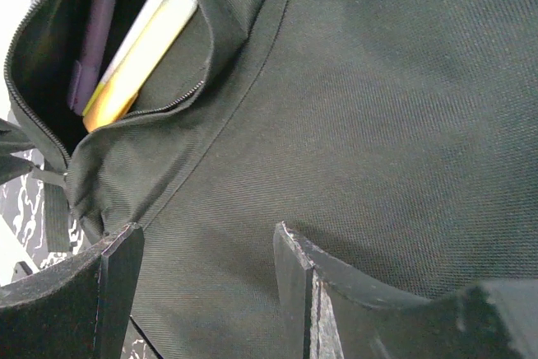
What lateral offset do the fingertips have to make up to be aligned with the purple pen?
1. 0.097 m right
2. 0.097 m left
2
How close are the fingertips to the pocket at (46, 42), distance-wise?
1. 0.425 m
2. 0.186 m
3. 0.642 m
4. 0.281 m
2
If the hand keeps moving straight where it points, how far until the fingertips are level with the purple pen?
1. 0.309 m
2. 0.163 m
3. 0.086 m
2
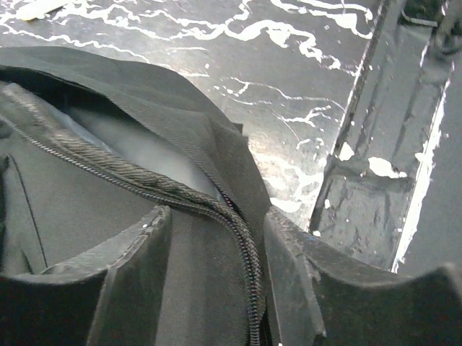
What lateral offset do the fingertips have to make up to be aligned with the bag at (14, 149)?
1. 0.168 m left
2. 0.168 m right
1
If the hand keeps moving straight where it points, how far until the fingertips are level with the bag at (14, 149)?
1. 0.287 m
2. 0.200 m
3. 0.139 m
4. 0.097 m
4
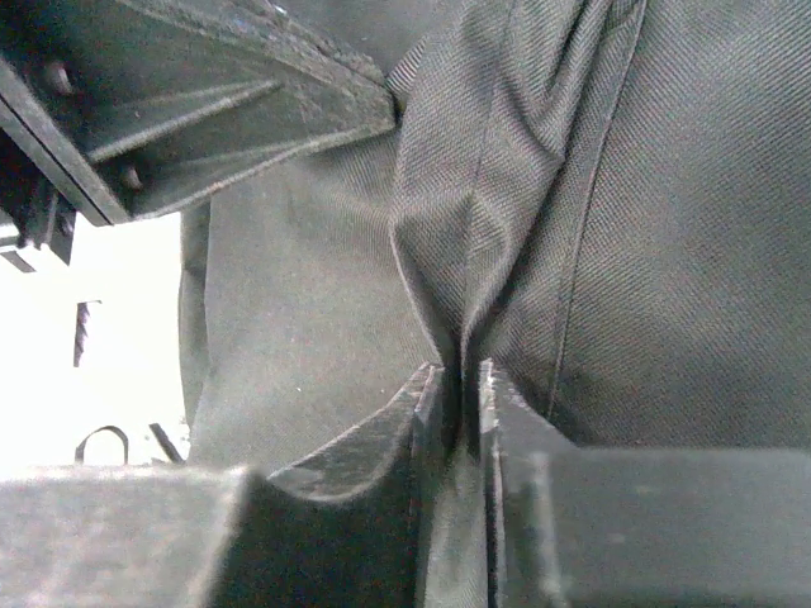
What lateral offset do the fingertips have to make up to be aligned with the fabric at (683, 205)?
1. 0.055 m right
2. 0.055 m left
1
If the hand keeps moving straight where it points, how far until the fingertips are level with the fabric at (683, 205)?
0.020 m
